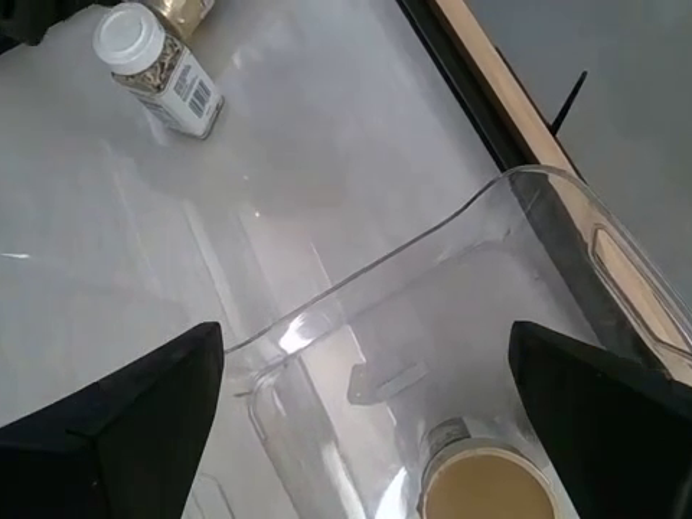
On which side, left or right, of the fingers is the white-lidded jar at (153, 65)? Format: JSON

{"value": "left"}

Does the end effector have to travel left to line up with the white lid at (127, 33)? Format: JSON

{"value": true}

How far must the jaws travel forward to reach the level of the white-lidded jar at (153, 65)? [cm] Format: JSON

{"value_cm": 23.4}

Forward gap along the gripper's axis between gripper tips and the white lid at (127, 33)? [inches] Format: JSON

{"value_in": 9.1}

